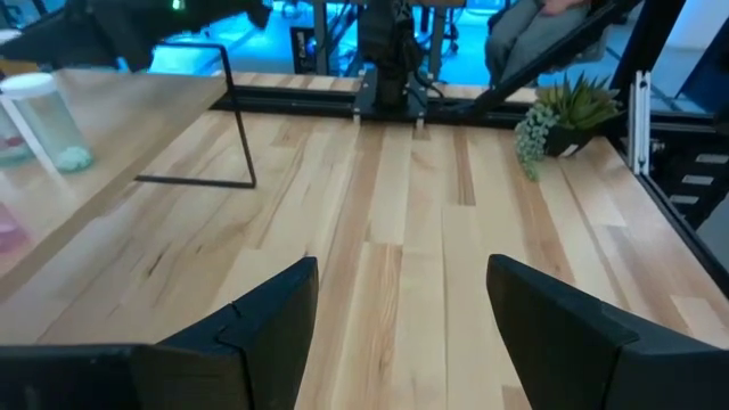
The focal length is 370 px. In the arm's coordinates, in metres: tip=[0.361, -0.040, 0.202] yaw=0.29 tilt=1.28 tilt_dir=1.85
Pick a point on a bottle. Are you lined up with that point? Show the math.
Bottle: at (29, 89)
Spot straight below the gripper: below the picture
Gap right in the picture ≈ -0.222 m
Gap up in the picture ≈ 0.149 m
Picture right, in the arm's axes = (cos(yaw), sin(yaw)) = (cos(0.29), sin(0.29)) = (0.958, 0.286)
Picture up, in the arm's axes = (-sin(yaw), cos(yaw)) = (-0.286, 0.958)
Move = gap right × picture right + gap up × picture up = -0.222 × (0.958, 0.286) + 0.149 × (-0.286, 0.958) = (-0.255, 0.079) m
Target = tip + move = (0.361, -0.040) + (-0.255, 0.079) = (0.106, 0.039) m
Distance to move = √((-0.255)² + 0.079²) = 0.267 m
Lined up (within 0.02 m)? 0.267 ≥ 0.02, so no
